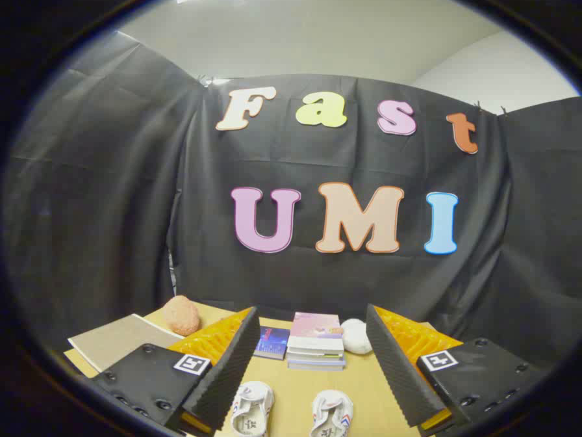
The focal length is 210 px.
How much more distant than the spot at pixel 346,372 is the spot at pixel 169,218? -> 0.53 metres.
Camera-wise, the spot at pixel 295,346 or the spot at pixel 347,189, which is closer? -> The spot at pixel 295,346.
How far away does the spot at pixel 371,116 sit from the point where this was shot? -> 0.84 metres.
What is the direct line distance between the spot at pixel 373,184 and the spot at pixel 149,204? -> 1.03 metres.
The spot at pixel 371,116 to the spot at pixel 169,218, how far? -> 1.13 metres.
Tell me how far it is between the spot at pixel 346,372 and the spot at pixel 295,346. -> 0.18 metres.
